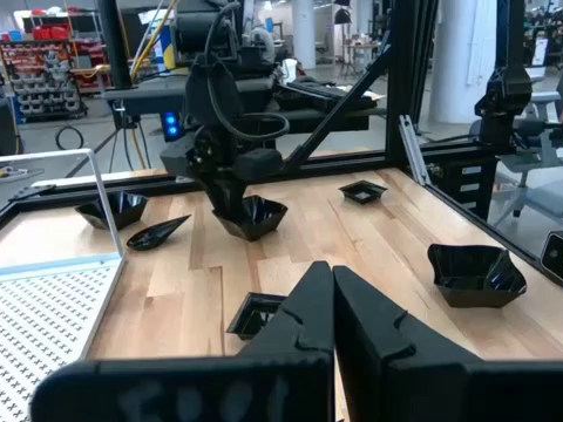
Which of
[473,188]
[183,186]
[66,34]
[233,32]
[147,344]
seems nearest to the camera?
[147,344]

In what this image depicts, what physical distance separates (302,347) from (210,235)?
0.496 meters

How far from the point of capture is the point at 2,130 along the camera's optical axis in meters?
3.285

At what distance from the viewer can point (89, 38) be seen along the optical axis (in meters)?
3.737

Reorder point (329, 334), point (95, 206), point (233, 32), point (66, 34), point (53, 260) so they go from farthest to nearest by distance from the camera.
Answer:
point (66, 34)
point (95, 206)
point (53, 260)
point (233, 32)
point (329, 334)

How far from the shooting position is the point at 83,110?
381.6cm

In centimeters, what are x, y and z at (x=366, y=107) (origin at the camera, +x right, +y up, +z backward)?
(17.2, 20.9, -75.9)

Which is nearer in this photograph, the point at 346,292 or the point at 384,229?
the point at 346,292

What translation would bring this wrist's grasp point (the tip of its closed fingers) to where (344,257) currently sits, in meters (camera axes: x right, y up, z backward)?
(0.063, -0.038, -0.364)

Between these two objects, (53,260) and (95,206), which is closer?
(53,260)

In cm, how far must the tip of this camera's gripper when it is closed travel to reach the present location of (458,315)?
30.8

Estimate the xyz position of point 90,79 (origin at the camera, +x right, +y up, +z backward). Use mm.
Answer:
(-1858, 1289, -3791)

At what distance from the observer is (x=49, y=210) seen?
64.4cm

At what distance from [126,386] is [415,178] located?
0.673m

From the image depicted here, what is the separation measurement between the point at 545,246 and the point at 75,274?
54.7 centimetres

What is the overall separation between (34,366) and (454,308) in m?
0.397

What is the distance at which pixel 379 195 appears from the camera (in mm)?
608

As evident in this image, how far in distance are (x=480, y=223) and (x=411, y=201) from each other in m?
0.109

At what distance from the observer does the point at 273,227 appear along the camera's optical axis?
54.4cm

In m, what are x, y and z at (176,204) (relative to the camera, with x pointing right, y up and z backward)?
(-0.173, 0.011, -0.637)

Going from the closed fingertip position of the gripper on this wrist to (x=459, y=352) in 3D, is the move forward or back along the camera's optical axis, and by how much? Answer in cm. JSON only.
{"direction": "back", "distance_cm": 5.0}

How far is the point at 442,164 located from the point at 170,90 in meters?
0.671

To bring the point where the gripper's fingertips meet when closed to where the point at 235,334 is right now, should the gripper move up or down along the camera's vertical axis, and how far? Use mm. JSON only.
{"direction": "down", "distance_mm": 100}

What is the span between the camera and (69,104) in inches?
148.95

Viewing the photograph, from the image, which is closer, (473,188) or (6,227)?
(6,227)

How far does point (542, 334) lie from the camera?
328mm

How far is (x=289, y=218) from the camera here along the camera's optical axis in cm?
57.1
